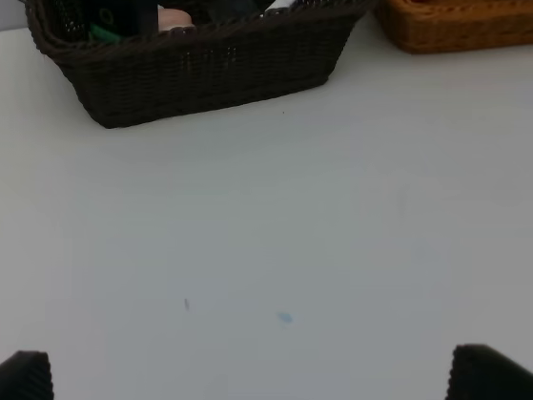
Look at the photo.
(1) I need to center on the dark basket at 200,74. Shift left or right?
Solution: left
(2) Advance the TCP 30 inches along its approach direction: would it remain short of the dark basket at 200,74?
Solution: no
